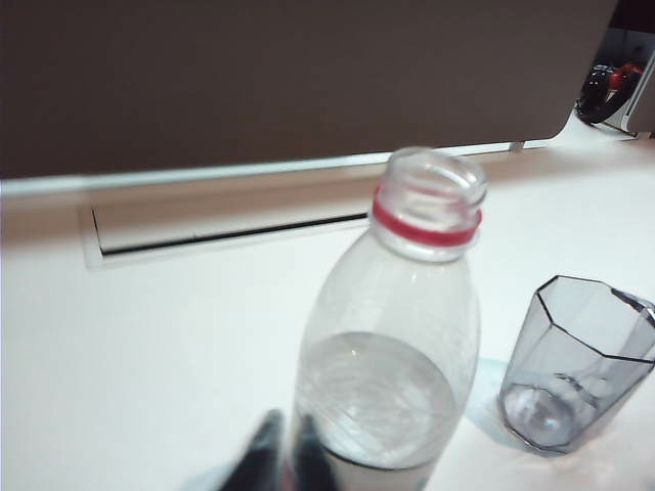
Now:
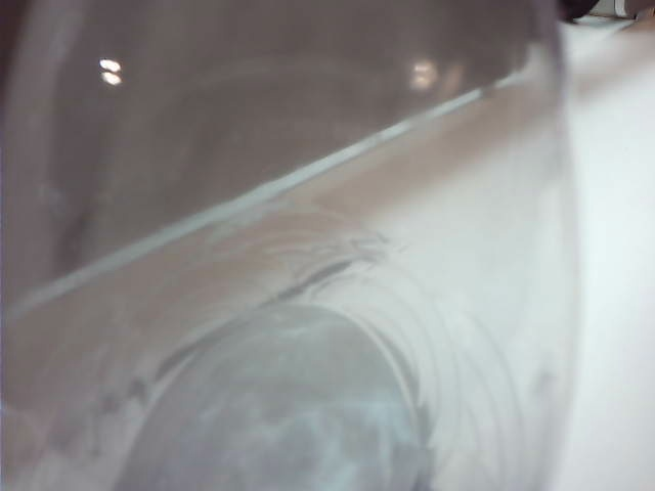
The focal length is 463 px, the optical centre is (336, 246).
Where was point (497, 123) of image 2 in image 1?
[509, 170]
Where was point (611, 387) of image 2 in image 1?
[520, 299]
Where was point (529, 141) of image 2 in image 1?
[526, 186]
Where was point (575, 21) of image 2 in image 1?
[592, 125]
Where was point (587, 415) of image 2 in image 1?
[503, 305]
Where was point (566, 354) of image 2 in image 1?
[503, 282]
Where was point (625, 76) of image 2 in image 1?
[608, 169]
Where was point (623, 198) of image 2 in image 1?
[569, 231]
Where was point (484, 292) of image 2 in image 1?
[469, 247]
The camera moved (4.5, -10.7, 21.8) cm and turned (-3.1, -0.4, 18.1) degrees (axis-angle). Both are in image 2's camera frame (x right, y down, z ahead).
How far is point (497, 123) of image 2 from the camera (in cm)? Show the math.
In image 1: (509, 170)
Lens distortion: small
With the camera's turn undone = (509, 170) rotated by (3.1, 0.4, -18.1) degrees = (478, 93)
Disparity in y = 93 - 123 = -30 px
Pixels from centre = 93 - 246 = -153 px
Depth = (focal length * move down - pixels from centre * move ahead) / disparity = (463 * (-10.7) - (-153) * 21.8) / (-30) = (-4954.1 - (-3335.4)) / (-30) = -1618.7 / (-30) = 54.0 cm
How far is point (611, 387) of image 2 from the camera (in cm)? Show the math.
In image 1: (520, 299)
Lens distortion: small
With the camera's turn undone = (520, 299) rotated by (3.1, 0.4, -18.1) degrees = (527, 214)
Disparity in y = 214 - 387 = -173 px
Pixels from centre = 214 - 246 = -32 px
Depth = (focal length * move down - pixels from centre * move ahead) / disparity = (463 * (-10.7) - (-32) * 21.8) / (-173) = (-4954.1 - (-697.6)) / (-173) = -4256.5 / (-173) = 24.6 cm
